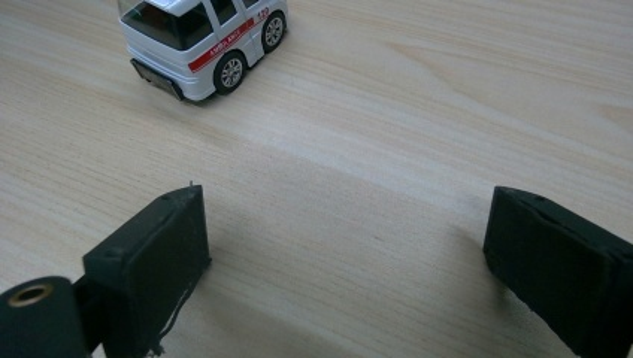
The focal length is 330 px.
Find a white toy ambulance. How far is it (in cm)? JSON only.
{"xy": [200, 41], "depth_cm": 10.9}
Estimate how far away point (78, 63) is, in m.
0.142
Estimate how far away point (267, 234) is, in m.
0.103
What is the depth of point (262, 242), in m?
0.102
